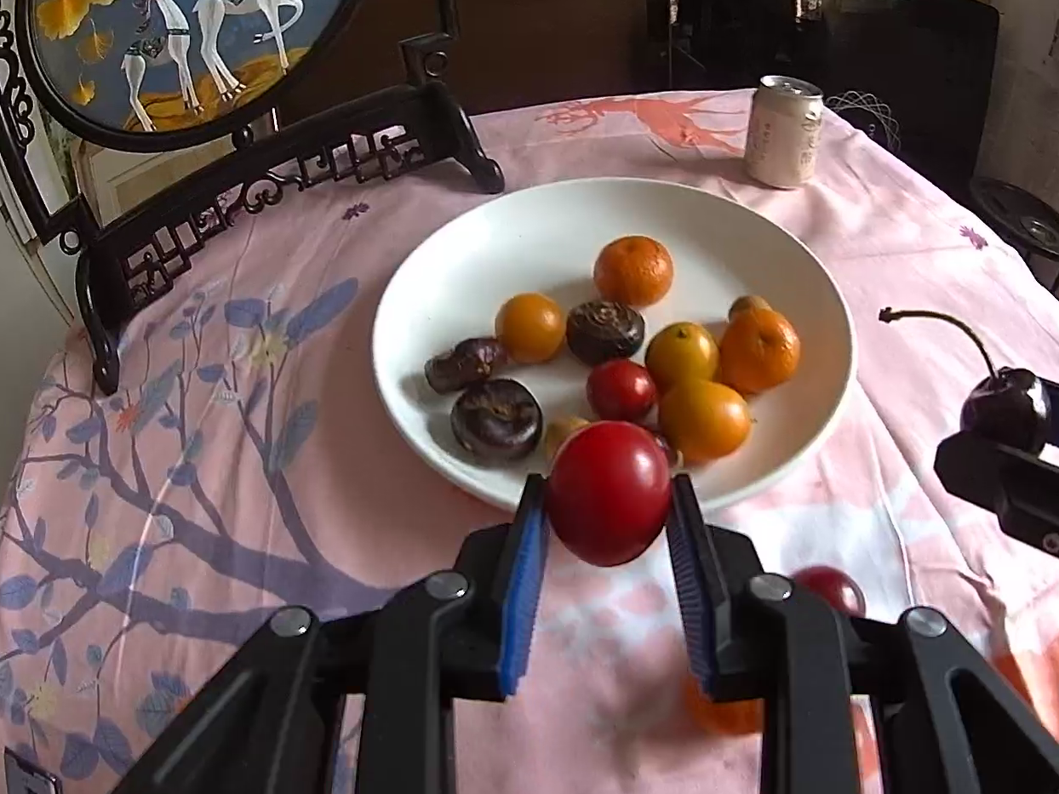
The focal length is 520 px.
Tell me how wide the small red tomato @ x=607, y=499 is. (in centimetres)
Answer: Roughly 2.7 cm.
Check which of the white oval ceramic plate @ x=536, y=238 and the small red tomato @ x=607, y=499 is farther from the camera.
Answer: The white oval ceramic plate is the farther one.
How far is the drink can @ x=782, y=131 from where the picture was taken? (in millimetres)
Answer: Roughly 385 mm.
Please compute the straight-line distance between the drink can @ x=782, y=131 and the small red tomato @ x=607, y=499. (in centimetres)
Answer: Just about 38.1 cm.
